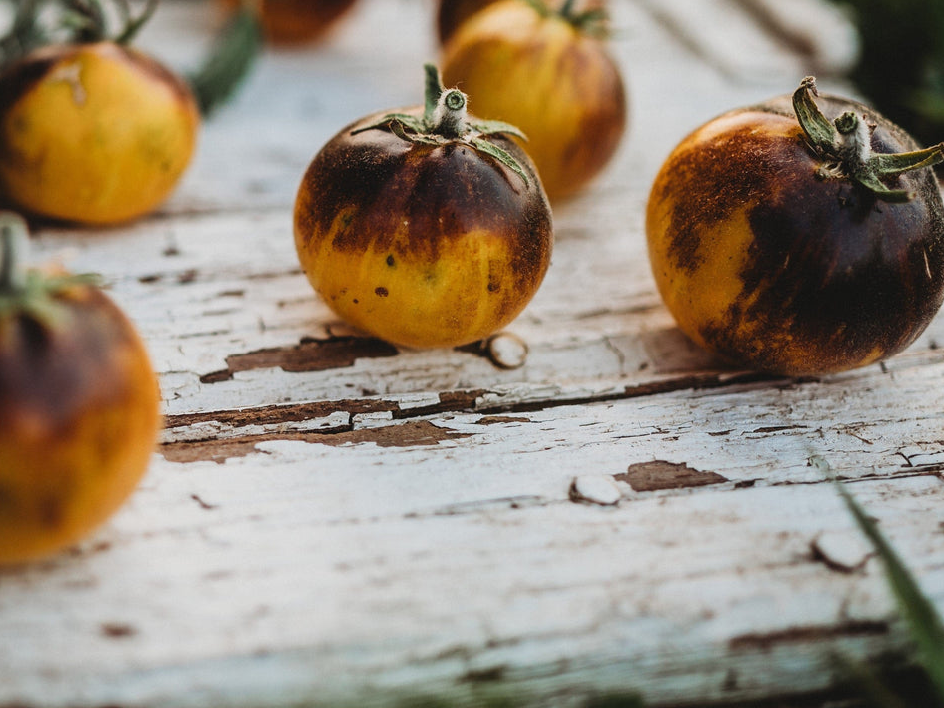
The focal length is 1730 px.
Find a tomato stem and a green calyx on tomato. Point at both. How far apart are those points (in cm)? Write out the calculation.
Tomato stem: at (856, 149), depth ~ 28.3 cm
Green calyx on tomato: at (450, 123), depth ~ 28.8 cm
Offset across the image ~ 6.6 cm
Depth offset = 28.8 - 28.3 = 0.5 cm
Straight-line distance = sqrt(offset across the image**2 + depth offset**2) = sqrt(6.6**2 + 0.5**2) = 6.6 cm
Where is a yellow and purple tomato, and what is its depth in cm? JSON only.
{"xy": [799, 235], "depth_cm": 28.0}
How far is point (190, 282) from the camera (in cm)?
32.4
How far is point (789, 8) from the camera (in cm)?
44.8
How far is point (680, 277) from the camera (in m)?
0.30
